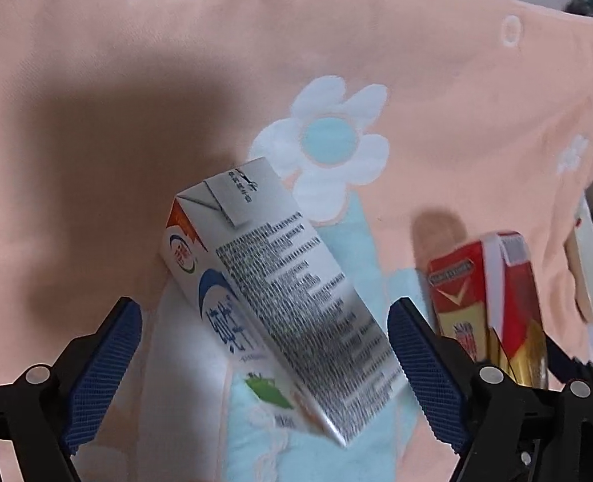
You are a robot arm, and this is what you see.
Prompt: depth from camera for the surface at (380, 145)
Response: It's roughly 23.0 cm from the lens.

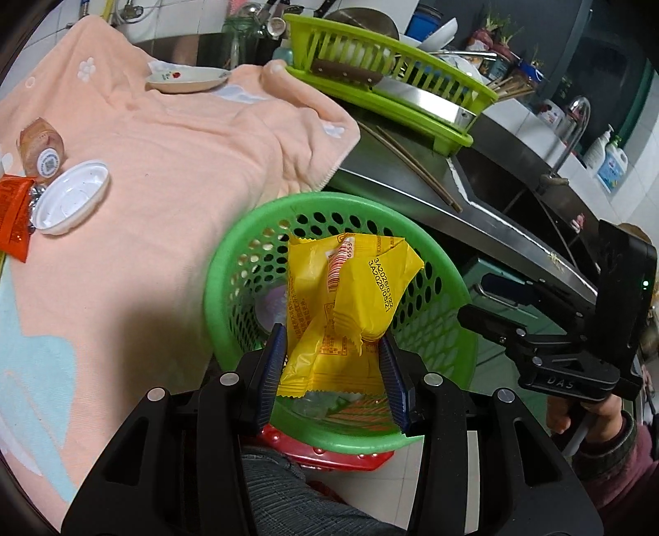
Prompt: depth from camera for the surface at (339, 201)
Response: It's roughly 29.8 cm from the lens.

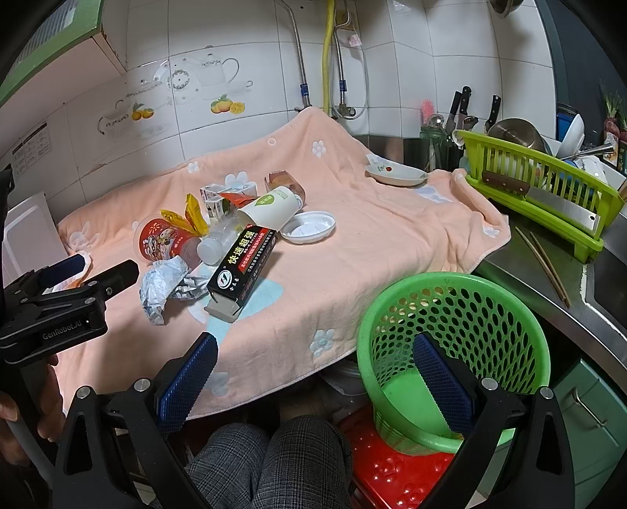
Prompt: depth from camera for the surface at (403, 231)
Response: It's roughly 37.7 cm from the lens.

